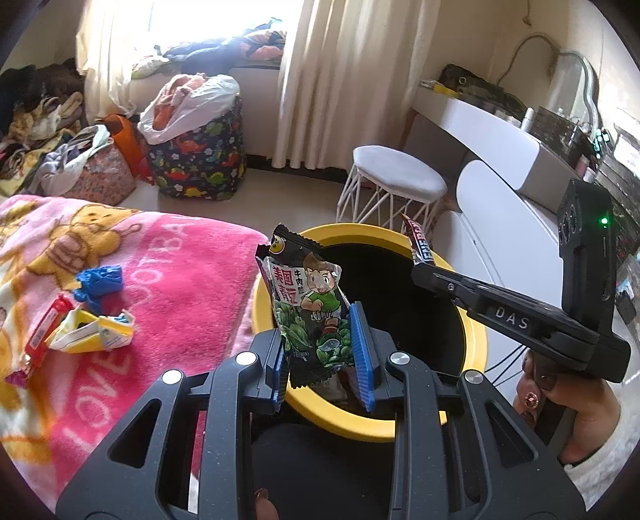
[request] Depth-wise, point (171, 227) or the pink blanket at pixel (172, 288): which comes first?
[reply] The pink blanket at pixel (172, 288).
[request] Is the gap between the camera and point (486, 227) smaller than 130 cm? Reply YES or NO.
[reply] YES.
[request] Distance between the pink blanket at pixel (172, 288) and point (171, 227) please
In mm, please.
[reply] 108 mm.
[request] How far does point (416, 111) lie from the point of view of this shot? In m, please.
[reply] 1.092 m.
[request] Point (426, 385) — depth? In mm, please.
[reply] 64 mm.
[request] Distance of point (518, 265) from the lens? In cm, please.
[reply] 40.8 cm.
